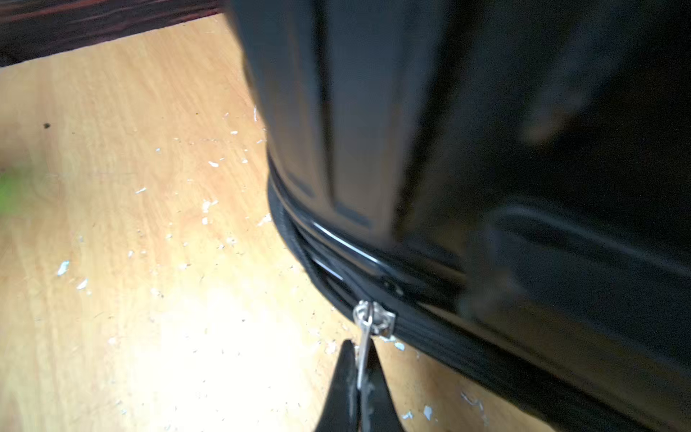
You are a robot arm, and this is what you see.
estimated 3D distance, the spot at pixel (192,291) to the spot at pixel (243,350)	6.1cm
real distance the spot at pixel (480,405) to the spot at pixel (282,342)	13.3cm
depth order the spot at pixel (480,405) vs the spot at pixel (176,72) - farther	The spot at pixel (176,72)
